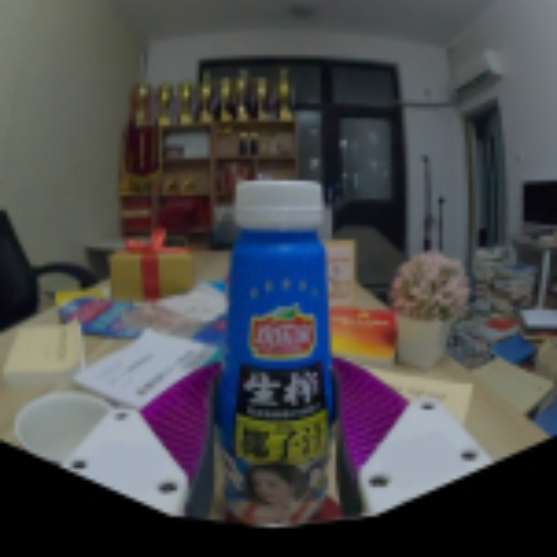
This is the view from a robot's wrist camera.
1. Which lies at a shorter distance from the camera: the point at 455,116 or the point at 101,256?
point at 101,256
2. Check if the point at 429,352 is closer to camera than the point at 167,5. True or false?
true
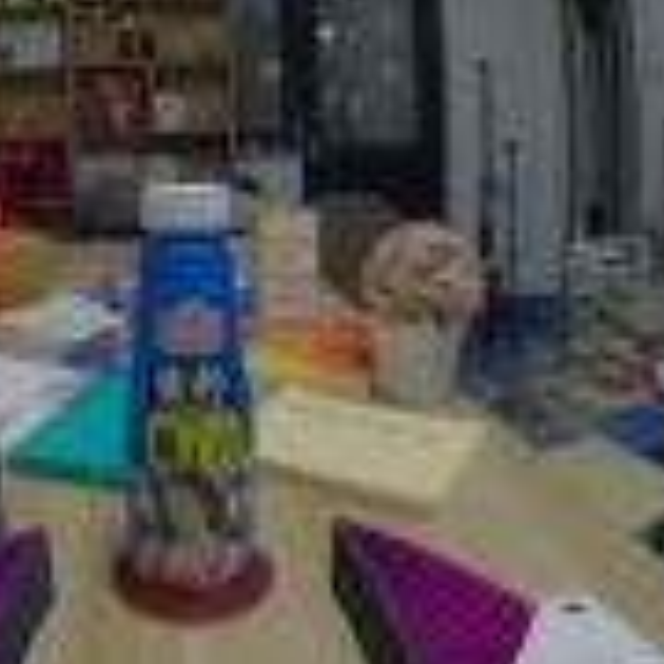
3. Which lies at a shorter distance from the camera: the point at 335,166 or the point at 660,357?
point at 660,357
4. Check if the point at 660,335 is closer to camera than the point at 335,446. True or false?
false
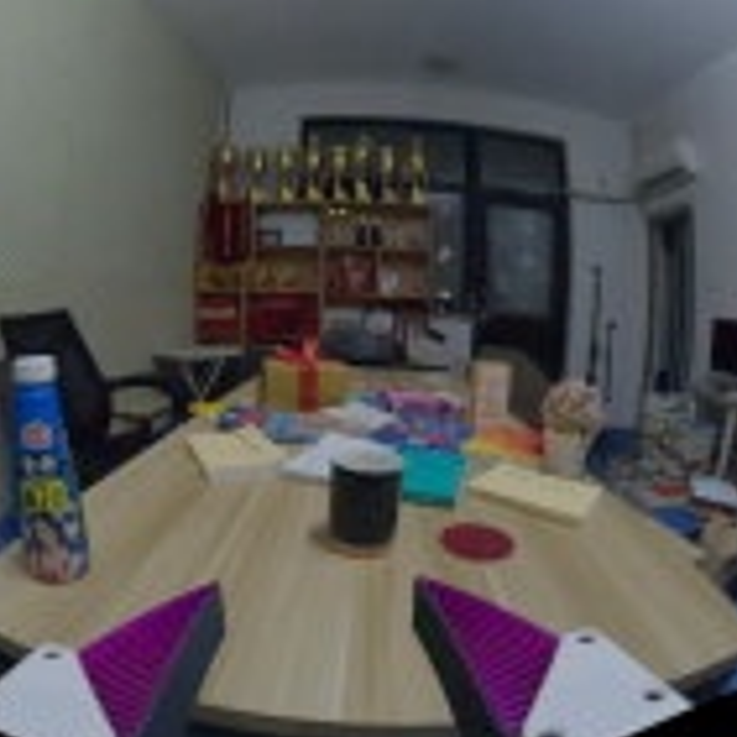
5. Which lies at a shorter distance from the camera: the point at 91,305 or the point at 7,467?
point at 7,467
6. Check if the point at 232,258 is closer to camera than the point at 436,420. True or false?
false
